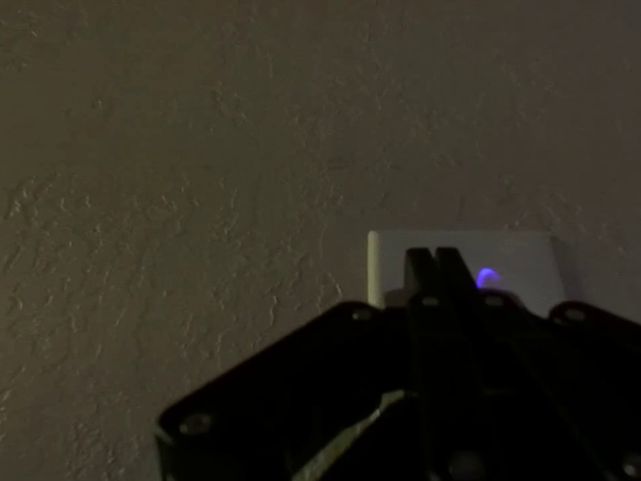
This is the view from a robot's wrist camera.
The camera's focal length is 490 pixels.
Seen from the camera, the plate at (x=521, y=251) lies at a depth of twenty-one centimetres.
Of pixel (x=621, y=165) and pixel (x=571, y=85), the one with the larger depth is pixel (x=571, y=85).
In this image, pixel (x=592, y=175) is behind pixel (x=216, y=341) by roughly four centimetres.
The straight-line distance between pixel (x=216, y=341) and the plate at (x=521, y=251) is thirteen centimetres.
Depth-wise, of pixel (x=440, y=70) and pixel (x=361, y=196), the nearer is pixel (x=361, y=196).
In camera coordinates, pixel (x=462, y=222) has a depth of twenty-two centimetres.
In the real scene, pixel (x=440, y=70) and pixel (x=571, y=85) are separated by eight centimetres, point to point.
